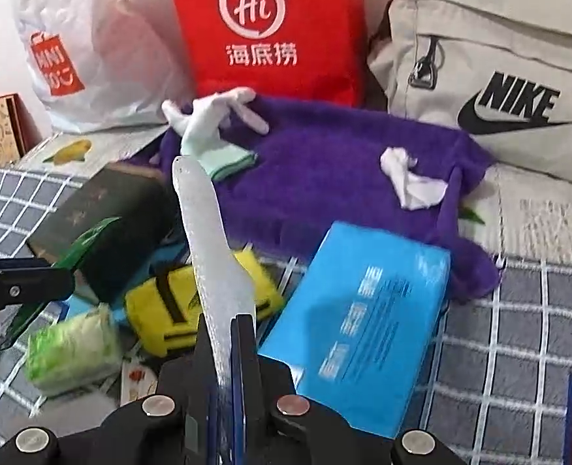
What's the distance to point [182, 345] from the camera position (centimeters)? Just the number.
26.1

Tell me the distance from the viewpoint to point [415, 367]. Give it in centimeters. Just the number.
19.8

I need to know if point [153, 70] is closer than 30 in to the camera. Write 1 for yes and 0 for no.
1

